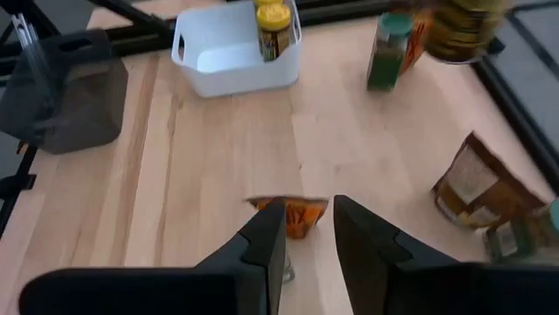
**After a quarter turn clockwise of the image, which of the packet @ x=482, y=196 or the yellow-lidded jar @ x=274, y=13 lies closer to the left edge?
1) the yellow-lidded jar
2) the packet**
2) the packet

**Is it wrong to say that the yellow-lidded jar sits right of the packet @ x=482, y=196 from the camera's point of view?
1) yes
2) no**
1) yes

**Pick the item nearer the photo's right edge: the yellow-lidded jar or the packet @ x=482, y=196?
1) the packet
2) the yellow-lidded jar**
1) the packet

